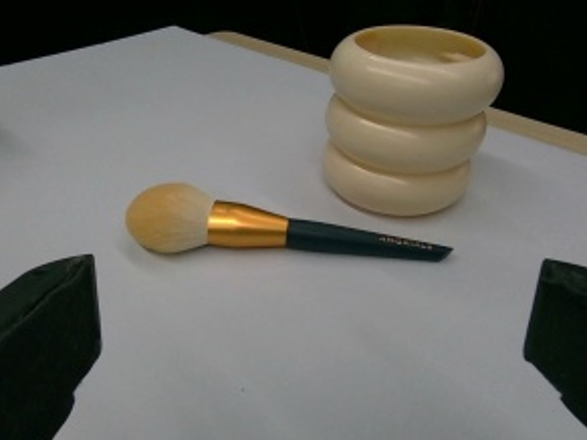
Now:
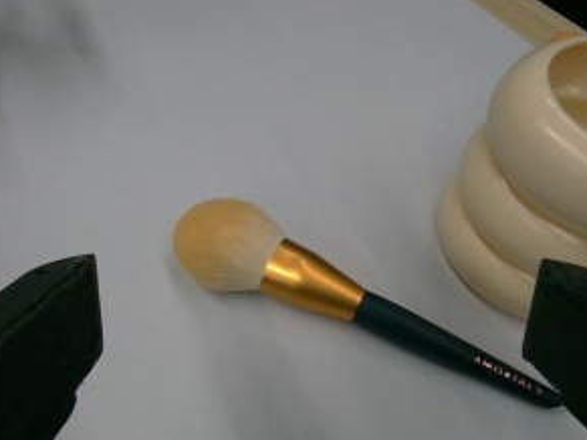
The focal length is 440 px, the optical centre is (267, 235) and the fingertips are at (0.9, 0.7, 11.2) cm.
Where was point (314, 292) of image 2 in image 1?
[251, 229]
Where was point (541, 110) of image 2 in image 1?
[364, 61]
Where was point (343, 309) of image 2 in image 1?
[277, 235]
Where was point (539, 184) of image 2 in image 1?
[379, 101]
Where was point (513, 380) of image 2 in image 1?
[410, 245]
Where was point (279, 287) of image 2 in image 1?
[223, 233]
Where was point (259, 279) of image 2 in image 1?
[205, 230]
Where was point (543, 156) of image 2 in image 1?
[374, 82]
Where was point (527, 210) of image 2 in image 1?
[380, 126]
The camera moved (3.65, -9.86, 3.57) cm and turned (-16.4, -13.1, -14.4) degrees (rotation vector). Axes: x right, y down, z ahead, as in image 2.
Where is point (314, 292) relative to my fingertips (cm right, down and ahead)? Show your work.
Match in image 1: (251, 229)
Lens distortion: small
With the camera's turn undone = (251, 229) rotated by (16.4, 13.1, 14.4) degrees = (373, 108)
Parallax in y = 108 - 292 = -184 px
Pixels from centre = 108 - 235 = -127 px
Depth = (focal length * move down - pixels from centre * move ahead) / parallax = (440 * (-9.86) - (-127) * 3.57) / (-184) = (-4338.4 - (-453.39)) / (-184) = -3885.01 / (-184) = 21.1 cm
Right of the camera = (x - centre x) * depth / focal length = (314 - 267) * 21.1 / 440 = 2.3 cm
Down from the camera = (y - centre y) * depth / focal length = (292 - 235) * 21.1 / 440 = 2.7 cm
Offset = (right, down, depth) - fingertips = (2.3, 2.7, 21.1) - (0.9, 0.7, 11.2) = (1.4, 2.0, 9.9) cm
Would the fingertips close on that exact spot? no
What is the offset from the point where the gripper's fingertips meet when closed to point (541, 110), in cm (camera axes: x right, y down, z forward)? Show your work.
Match in image 1: (364, 61)
Lens distortion: small
With the camera's turn undone = (364, 61) rotated by (16.4, 13.1, 14.4) degrees = (579, -81)
Parallax in y = -81 - 110 = -191 px
Pixels from centre = -81 - 235 = -316 px
Depth = (focal length * move down - pixels from centre * move ahead) / parallax = (440 * (-9.86) - (-316) * 3.57) / (-191) = (-4338.4 - (-1128.12)) / (-191) = -3210.28 / (-191) = 16.8 cm
Right of the camera: about 10.6 cm
Down from the camera: about -4.9 cm
Offset = (right, down, depth) - fingertips = (10.6, -4.9, 16.8) - (0.9, 0.7, 11.2) = (9.7, -5.6, 5.6) cm
Would the fingertips close on that exact spot? no
